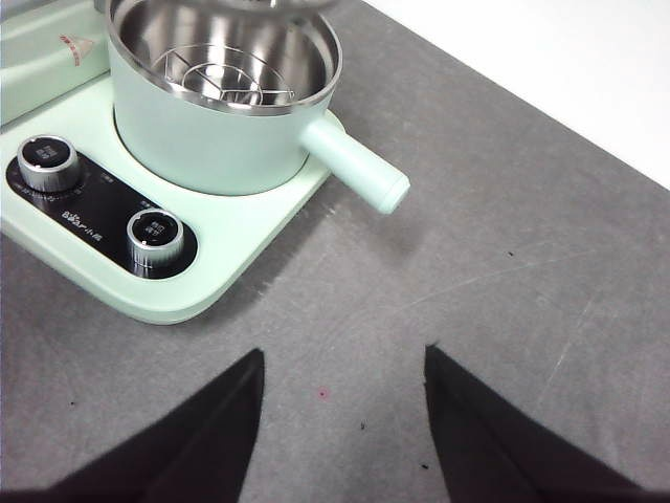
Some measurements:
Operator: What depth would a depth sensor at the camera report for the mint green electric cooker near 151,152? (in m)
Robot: 0.327
